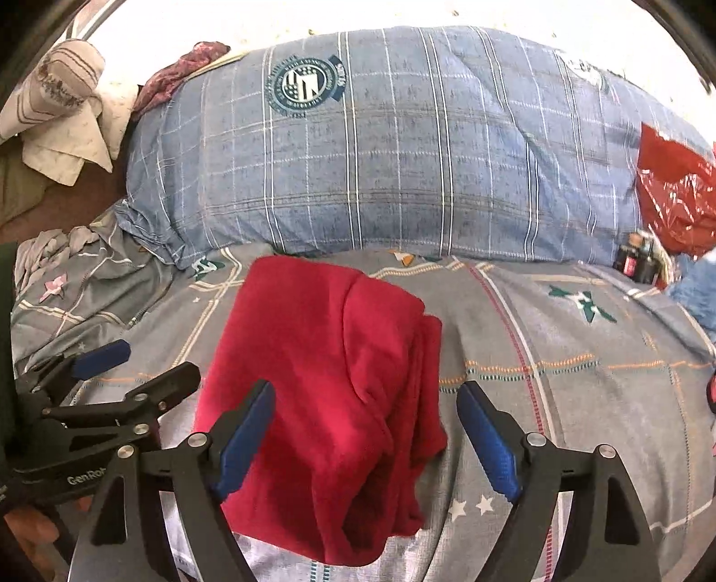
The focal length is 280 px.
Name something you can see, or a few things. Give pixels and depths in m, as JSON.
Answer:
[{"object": "garment", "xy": [331, 382], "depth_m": 0.194}]

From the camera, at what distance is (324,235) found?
19.39 inches

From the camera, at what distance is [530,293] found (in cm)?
31.6

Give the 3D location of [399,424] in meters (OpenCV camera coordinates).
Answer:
(0.028, 0.092, 0.174)

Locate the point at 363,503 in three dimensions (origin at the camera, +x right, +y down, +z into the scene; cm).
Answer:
(0.3, 13.9, 14.4)

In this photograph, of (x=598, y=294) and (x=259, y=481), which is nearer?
(x=259, y=481)

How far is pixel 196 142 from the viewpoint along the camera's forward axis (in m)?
0.458

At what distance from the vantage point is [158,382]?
0.112m

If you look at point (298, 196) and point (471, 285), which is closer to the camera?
point (471, 285)

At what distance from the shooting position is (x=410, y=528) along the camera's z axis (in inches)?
5.34

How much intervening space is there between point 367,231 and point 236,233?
25.4 cm

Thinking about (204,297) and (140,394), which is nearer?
(140,394)

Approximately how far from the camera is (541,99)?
0.335m

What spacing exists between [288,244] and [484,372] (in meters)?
0.407

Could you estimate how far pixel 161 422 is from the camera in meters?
0.227

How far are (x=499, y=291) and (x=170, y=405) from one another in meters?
0.360

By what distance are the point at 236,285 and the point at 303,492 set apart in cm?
36.6

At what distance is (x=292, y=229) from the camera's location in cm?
49.1
